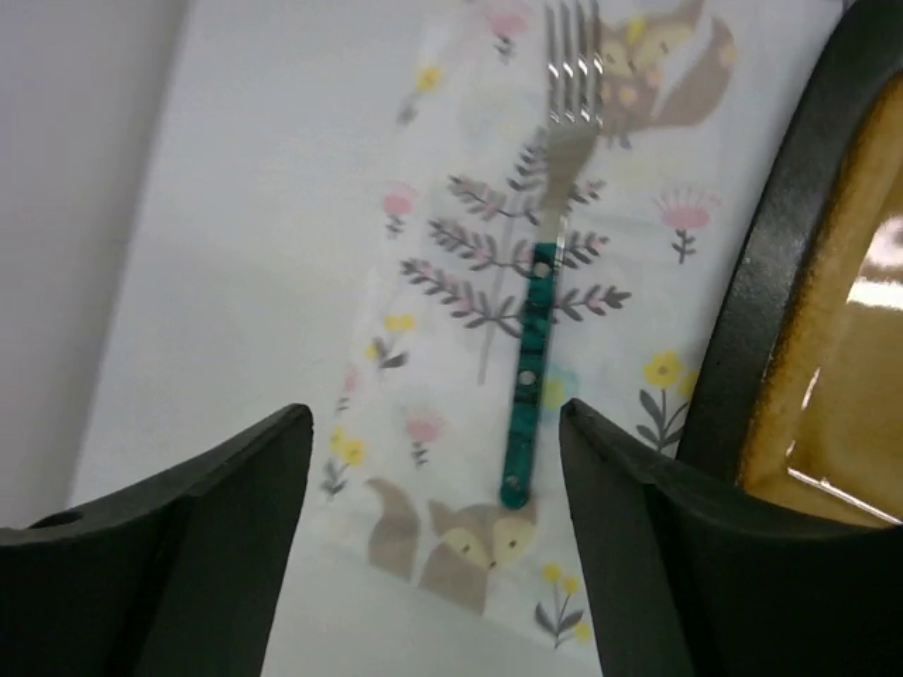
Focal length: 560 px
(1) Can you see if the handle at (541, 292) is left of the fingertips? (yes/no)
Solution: no
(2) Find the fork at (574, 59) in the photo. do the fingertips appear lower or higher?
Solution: lower
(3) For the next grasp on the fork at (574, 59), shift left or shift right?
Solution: right
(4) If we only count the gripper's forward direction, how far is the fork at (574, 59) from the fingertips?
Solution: 17.1 centimetres
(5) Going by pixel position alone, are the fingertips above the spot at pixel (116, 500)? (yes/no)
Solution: yes
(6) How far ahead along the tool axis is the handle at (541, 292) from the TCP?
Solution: 8.9 centimetres
